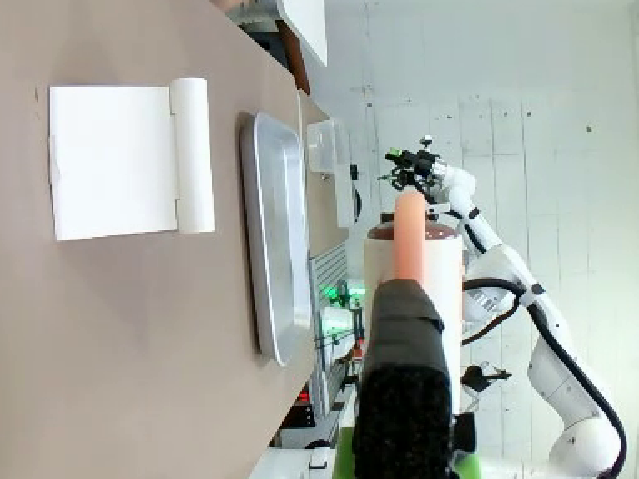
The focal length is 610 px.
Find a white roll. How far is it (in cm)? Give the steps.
Pixel: (189, 110)
Opposite edges: (187, 78), (196, 233)
Apparent size = sqrt((196 - 187)**2 + (233 - 78)**2) = 155 px
True size ~ 10.7 cm
Distance from the camera = focal length * true size / apparent size = 610 * 10.7 / 155 = 42.1 cm
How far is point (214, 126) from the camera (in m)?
0.688
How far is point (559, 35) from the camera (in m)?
3.649
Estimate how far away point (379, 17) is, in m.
3.869
